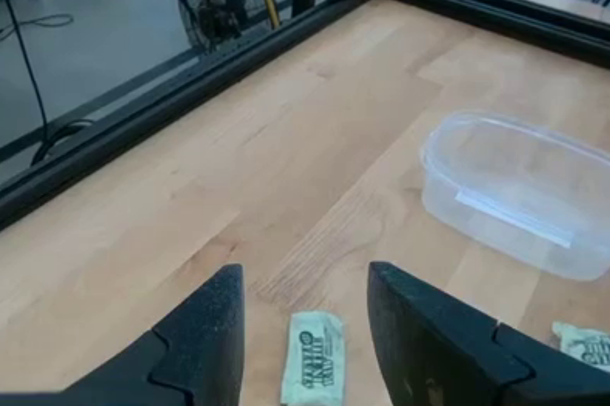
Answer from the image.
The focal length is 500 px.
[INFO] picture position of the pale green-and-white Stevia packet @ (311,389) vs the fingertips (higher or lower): lower
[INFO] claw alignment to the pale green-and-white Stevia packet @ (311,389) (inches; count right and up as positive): [1, -5]
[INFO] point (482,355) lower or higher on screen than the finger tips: lower
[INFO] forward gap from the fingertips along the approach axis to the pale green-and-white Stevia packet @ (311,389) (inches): 5
